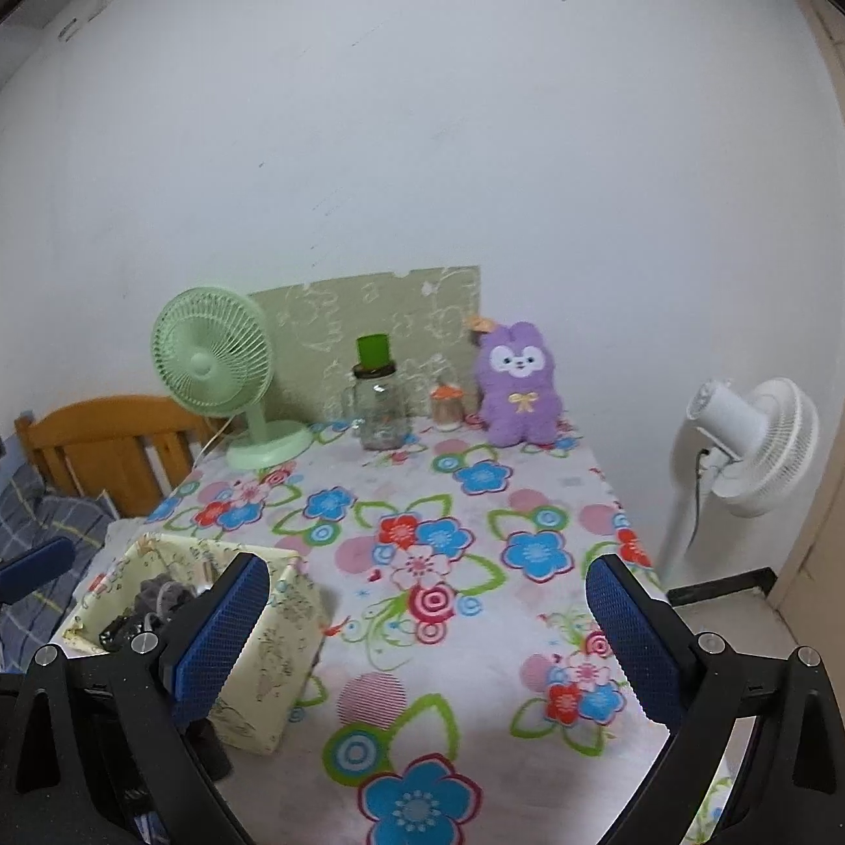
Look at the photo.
Check whether the width of the purple plush rabbit is under 11 in. Yes
Tell me how far into the scene the white fan located at (763, 432) sits, measured from the camera. Maybe 21.1 in.
How far from the camera would you say the green fan located at (210, 347) is? Somewhere near 20.0 in.
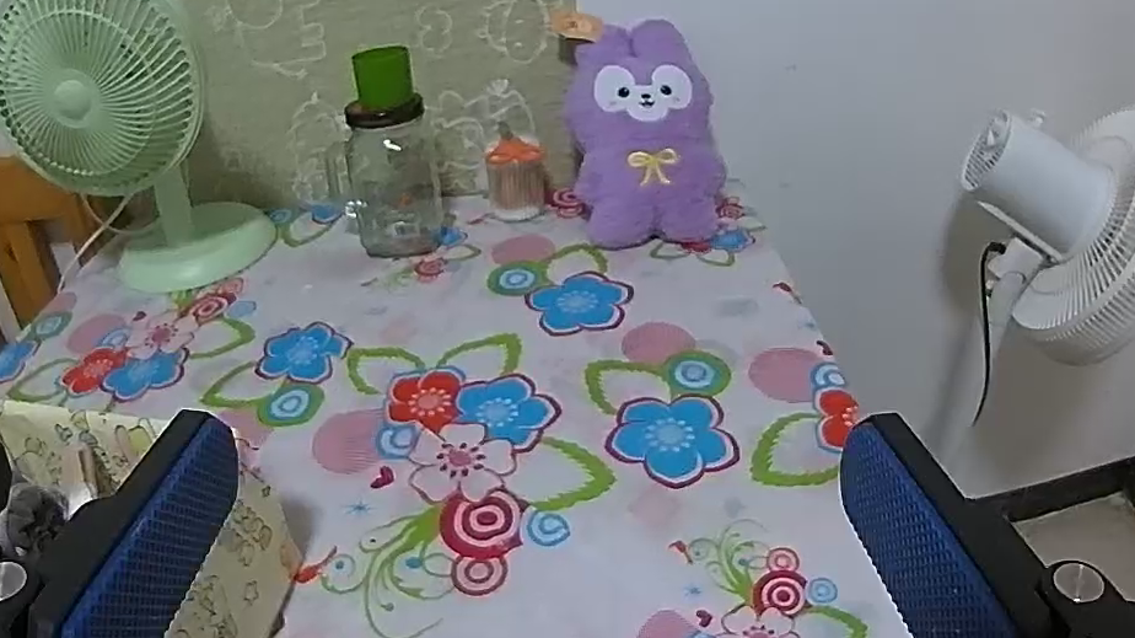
Tell me how far into the scene the white fan located at (1106, 215) sits, measured from the camera. Maybe 23.5 in.
How far from the camera would you say the green fan located at (89, 54) is? Somewhere near 20.6 in.
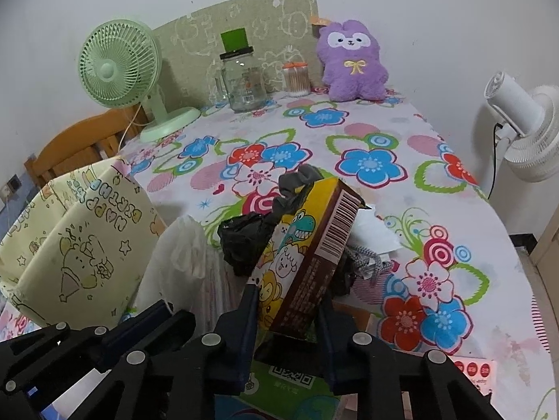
Tell me how far into the scene the green desk fan sits, measured from the camera. Maybe 12.7 in.
How far from the camera would you say the yellow cartoon box located at (292, 273) is? Somewhere near 3.9 in.
